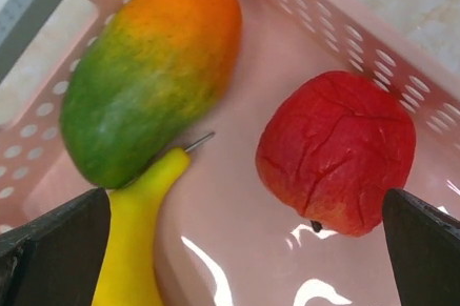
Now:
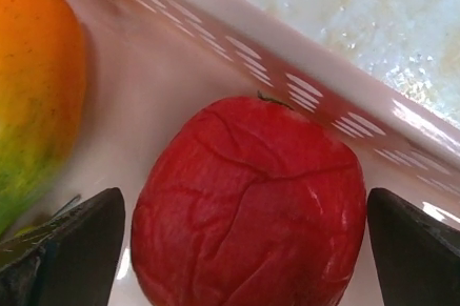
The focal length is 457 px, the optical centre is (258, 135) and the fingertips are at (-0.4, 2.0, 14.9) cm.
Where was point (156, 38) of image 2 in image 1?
[285, 32]
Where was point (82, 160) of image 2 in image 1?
[219, 108]
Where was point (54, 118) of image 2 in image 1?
[220, 69]
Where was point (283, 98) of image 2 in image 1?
[369, 78]
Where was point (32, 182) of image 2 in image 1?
[196, 109]
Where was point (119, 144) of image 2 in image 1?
[248, 100]
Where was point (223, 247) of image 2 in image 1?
[322, 149]
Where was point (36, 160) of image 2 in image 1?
[204, 94]
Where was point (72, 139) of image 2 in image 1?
[222, 89]
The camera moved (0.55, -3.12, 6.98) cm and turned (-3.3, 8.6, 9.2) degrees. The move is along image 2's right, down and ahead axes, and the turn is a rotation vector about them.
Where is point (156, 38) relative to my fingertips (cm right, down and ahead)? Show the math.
Same point in image 1: (285, 32)
Lens distortion: small
Without the rotation = (285, 32) rotated by (3.3, -8.6, -9.2) degrees = (197, 6)
Disparity in x = 197 - 156 = 41 px
Pixels from centre = 197 - 258 = -61 px
Depth = (focal length · move right - pixels from centre · move ahead) / disparity = (457 · 0.55 - (-61) · 6.98) / 41 = (251.35 - (-425.78)) / 41 = 677.13 / 41 = 16.5 cm
Right of the camera = (x - centre x) · depth / focal length = (156 - 258) · 16.5 / 457 = -3.7 cm
Down from the camera = (y - centre y) · depth / focal length = (38 - 135) · 16.5 / 457 = -3.5 cm
From the fingertips = (right, down, depth) - fingertips = (-3.7, -3.5, 16.5) - (-0.4, 2.0, 14.9) = (-3.3, -5.5, 1.6) cm
Between the fingers? no
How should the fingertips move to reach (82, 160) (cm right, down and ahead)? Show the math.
Same point in image 1: (219, 108)
Lens distortion: small
Without the rotation = (219, 108) rotated by (3.3, -8.6, -9.2) degrees = (142, 93)
Disparity in y = 93 - 160 = -67 px
Pixels from centre = 93 - 135 = -42 px
Depth = (focal length · move down - pixels from centre · move ahead) / disparity = (457 · (-3.12) - (-42) · 6.98) / (-67) = (-1425.84 - (-293.16)) / (-67) = -1132.68 / (-67) = 16.9 cm
Right of the camera = (x - centre x) · depth / focal length = (82 - 258) · 16.9 / 457 = -6.5 cm
Down from the camera = (y - centre y) · depth / focal length = (160 - 135) · 16.9 / 457 = 0.9 cm
From the fingertips = (right, down, depth) - fingertips = (-6.5, 0.9, 16.9) - (-0.4, 2.0, 14.9) = (-6.1, -1.1, 2.0) cm
Between the fingers? no
